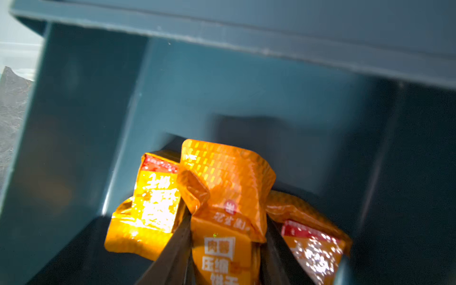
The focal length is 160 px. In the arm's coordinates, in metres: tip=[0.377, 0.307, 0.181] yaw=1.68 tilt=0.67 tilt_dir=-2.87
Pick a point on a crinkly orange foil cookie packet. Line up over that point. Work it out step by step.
Crinkly orange foil cookie packet: pixel (222, 187)
Where the gripper would land: (225, 228)
Gap right in the image ≈ 0.001 m
Gap up in the image ≈ 0.024 m
Image right, in the arm's axes = (cos(yaw), sin(yaw)) = (cos(1.68), sin(1.68)) = (-0.109, 0.994)
Image up, in the arm's axes = (-sin(yaw), cos(yaw)) = (-0.994, -0.109)
Move = gap right × image right + gap up × image up = 0.001 × (-0.109, 0.994) + 0.024 × (-0.994, -0.109) = (-0.024, -0.002) m
New position = tip + move = (0.377, 0.307) + (-0.024, -0.002) = (0.353, 0.305) m
Distance to move = √((-0.024)² + (-0.002)²) = 0.024 m
Lined up to begin with (within 0.02 m)? 0.024 ≥ 0.02, so no
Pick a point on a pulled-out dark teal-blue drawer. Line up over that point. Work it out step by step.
Pulled-out dark teal-blue drawer: pixel (73, 122)
Where the gripper would land: (225, 228)
Gap right in the image ≈ -0.090 m
Gap up in the image ≈ 0.058 m
Image right, in the arm's axes = (cos(yaw), sin(yaw)) = (cos(1.68), sin(1.68)) = (-0.109, 0.994)
Image up, in the arm's axes = (-sin(yaw), cos(yaw)) = (-0.994, -0.109)
Move = gap right × image right + gap up × image up = -0.090 × (-0.109, 0.994) + 0.058 × (-0.994, -0.109) = (-0.048, -0.096) m
New position = tip + move = (0.377, 0.307) + (-0.048, -0.096) = (0.329, 0.211) m
Distance to move = √((-0.048)² + (-0.096)²) = 0.107 m
Lined up to begin with (within 0.02 m)? 0.107 ≥ 0.02, so no
